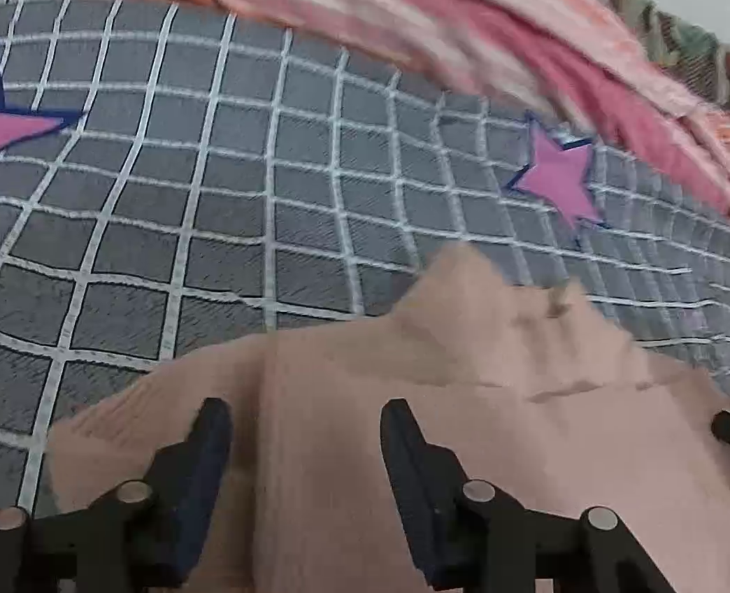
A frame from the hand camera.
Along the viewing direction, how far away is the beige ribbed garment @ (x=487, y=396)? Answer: 0.164 metres
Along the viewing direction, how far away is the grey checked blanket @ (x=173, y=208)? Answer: 0.205 metres
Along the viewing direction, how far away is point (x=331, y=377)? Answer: 0.145 metres
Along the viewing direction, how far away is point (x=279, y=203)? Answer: 0.235 metres
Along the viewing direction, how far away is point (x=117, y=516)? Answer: 0.062 metres
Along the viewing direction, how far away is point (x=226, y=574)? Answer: 0.091 metres
